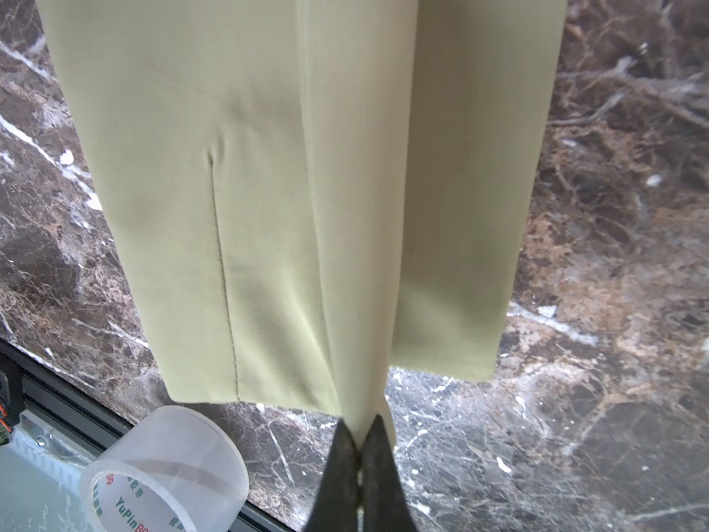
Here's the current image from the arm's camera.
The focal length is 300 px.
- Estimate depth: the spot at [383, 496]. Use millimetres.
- About 63 mm
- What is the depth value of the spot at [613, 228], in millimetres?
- About 114 mm
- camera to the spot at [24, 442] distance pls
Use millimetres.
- About 296 mm
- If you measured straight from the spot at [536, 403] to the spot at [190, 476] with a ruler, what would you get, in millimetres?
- About 204 mm
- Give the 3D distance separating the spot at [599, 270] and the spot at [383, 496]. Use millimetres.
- About 119 mm
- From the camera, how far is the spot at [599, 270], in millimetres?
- About 120 mm
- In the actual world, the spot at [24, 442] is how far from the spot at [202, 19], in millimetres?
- About 403 mm
